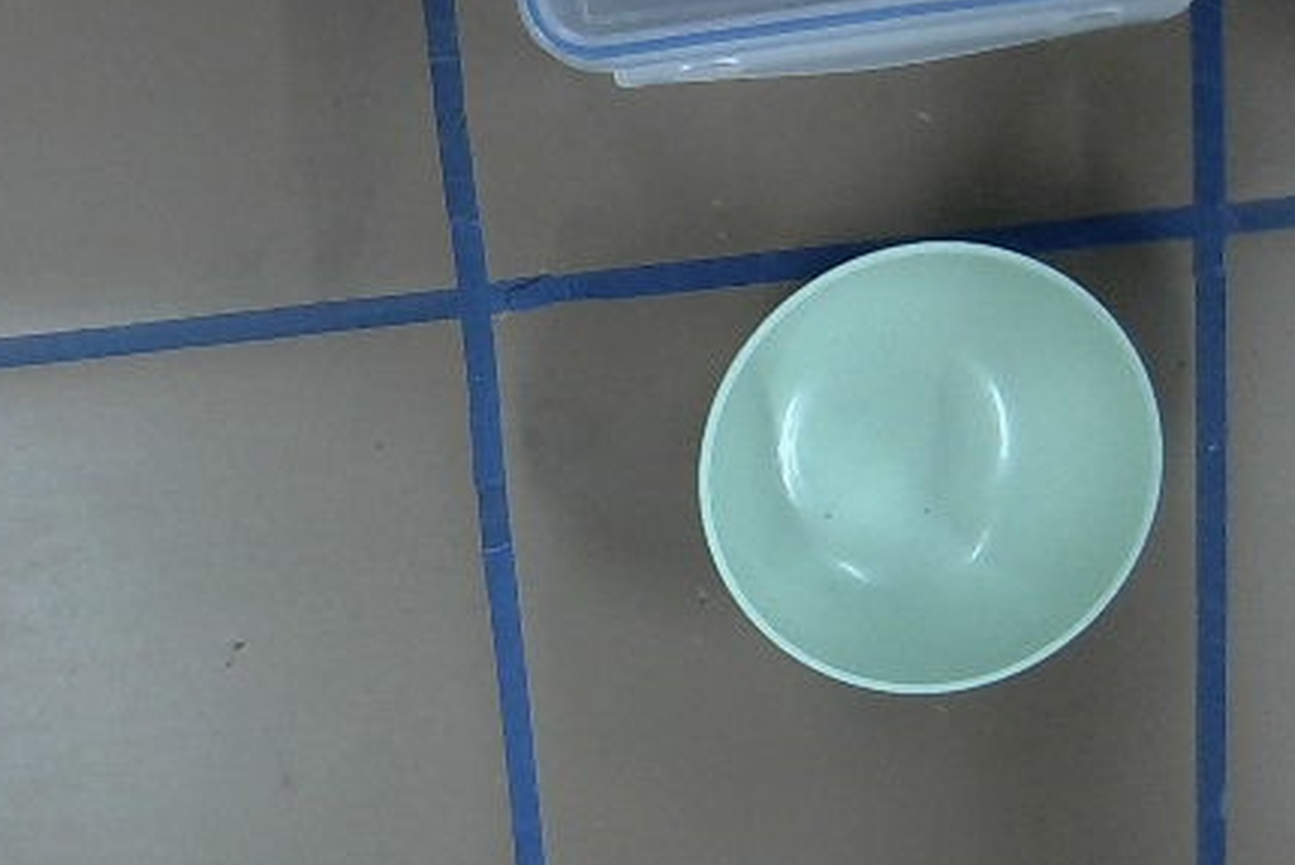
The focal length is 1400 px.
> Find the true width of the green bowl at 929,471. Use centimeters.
13.5 cm
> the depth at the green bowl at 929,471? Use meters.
0.463 m
